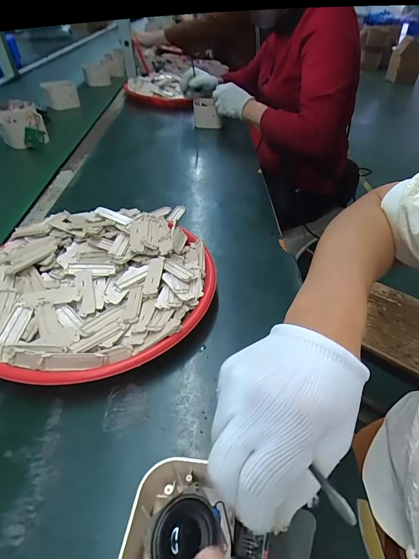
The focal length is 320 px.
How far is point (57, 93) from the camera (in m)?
0.965
